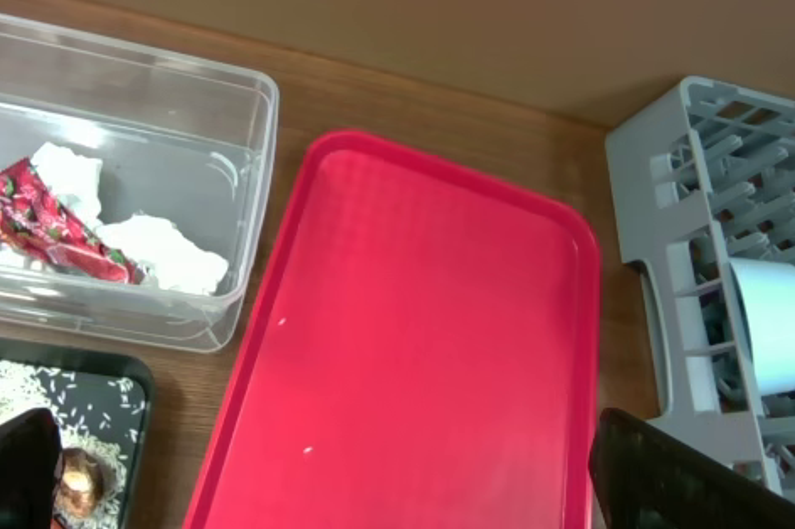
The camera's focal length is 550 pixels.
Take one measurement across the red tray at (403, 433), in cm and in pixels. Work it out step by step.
Physical size ~ 30.8 cm
Edge pixels: (246, 337), (595, 349)
Size in pixels = sqrt((595 - 246)**2 + (349 - 337)**2) = 349 px
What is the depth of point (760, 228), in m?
0.570
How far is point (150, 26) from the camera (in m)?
0.541
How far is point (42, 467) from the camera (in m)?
0.090
